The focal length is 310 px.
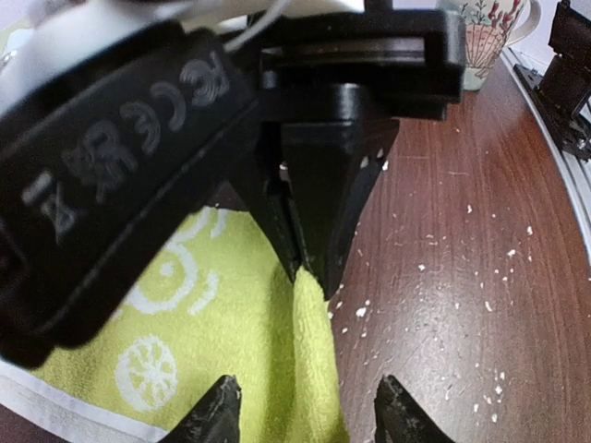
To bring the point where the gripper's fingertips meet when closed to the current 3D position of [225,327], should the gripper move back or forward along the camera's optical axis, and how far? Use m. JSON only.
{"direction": "forward", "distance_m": 0.032}

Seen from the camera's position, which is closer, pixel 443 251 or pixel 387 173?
pixel 443 251

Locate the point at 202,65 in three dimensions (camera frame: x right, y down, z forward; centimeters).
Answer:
(-1.2, -2.0, 3.3)

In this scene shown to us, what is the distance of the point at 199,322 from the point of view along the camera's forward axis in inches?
4.93

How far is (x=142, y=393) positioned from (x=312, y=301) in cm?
8.2

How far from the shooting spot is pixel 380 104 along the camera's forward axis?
0.282ft

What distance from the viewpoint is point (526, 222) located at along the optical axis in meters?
0.186

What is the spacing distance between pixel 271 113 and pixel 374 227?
0.367 ft

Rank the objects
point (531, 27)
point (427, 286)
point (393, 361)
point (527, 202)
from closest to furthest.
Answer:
point (393, 361), point (427, 286), point (527, 202), point (531, 27)

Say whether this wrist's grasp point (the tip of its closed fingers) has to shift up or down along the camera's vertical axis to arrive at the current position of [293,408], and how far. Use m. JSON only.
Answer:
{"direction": "down", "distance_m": 0.017}

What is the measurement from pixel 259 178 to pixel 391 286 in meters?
0.095

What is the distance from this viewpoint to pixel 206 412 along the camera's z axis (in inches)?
2.71

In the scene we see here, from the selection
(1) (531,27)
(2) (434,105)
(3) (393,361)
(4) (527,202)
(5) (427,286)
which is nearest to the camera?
(2) (434,105)

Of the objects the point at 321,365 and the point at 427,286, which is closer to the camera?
the point at 321,365

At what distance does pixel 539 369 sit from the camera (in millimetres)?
129

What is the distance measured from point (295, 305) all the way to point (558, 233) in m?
0.213

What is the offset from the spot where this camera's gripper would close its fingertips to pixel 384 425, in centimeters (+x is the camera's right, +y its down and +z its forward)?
(2.3, 0.6, -1.4)

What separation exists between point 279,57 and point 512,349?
0.581 ft

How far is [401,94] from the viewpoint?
0.076 metres

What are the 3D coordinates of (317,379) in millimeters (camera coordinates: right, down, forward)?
(4, 48, 92)

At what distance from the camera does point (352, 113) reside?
7.0cm

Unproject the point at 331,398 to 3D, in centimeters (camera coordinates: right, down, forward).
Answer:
(0.9, 5.3, 8.9)

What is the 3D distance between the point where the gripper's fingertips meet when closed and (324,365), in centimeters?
1.1

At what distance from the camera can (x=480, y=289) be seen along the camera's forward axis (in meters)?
0.156

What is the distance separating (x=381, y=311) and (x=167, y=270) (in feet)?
0.346

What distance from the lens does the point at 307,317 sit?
107mm

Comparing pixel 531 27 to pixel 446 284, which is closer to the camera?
pixel 446 284
